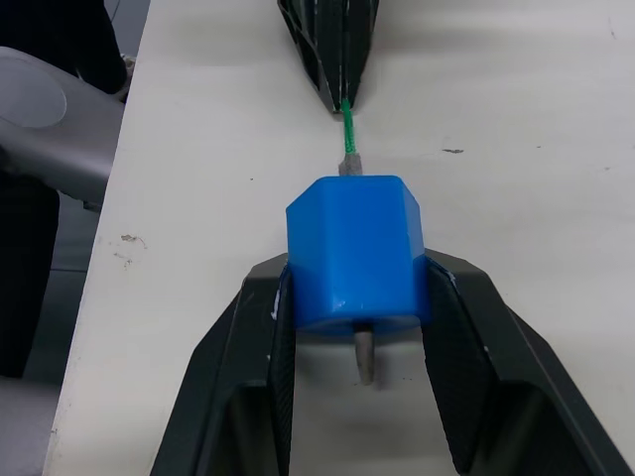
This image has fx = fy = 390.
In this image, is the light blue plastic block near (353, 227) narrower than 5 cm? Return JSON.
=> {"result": true}
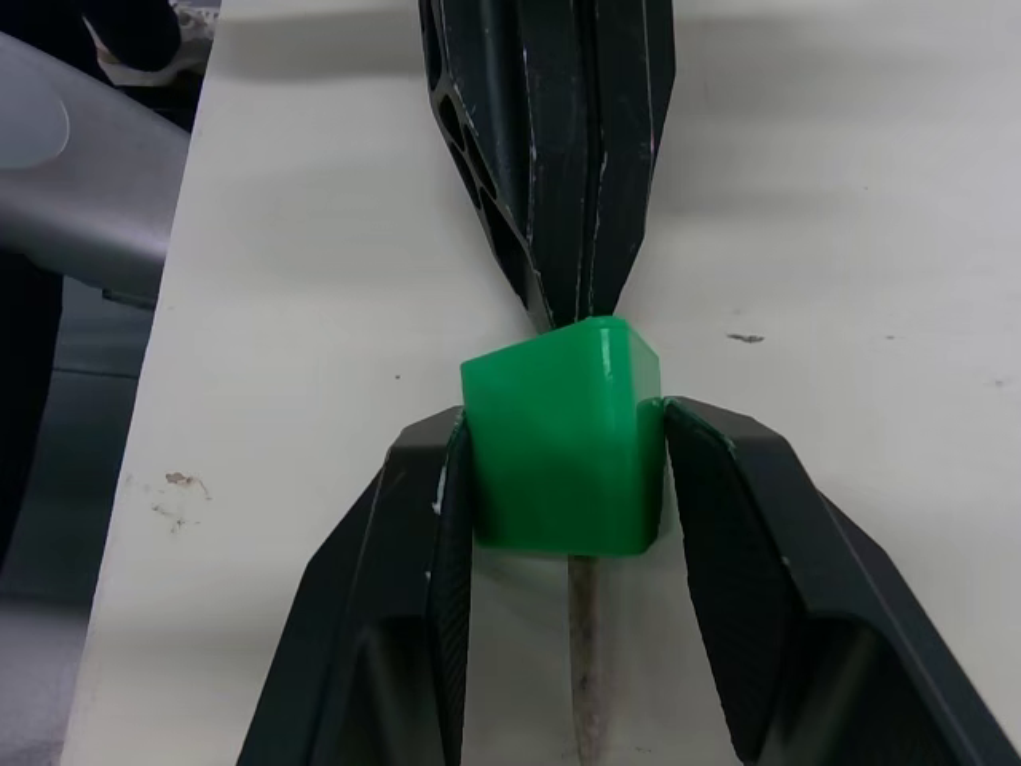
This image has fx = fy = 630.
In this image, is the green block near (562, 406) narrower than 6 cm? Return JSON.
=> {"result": true}
